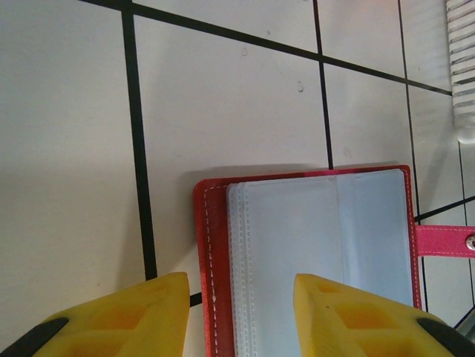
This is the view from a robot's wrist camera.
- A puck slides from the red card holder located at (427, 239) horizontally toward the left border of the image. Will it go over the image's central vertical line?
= yes
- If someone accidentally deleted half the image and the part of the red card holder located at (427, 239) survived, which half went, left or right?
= left
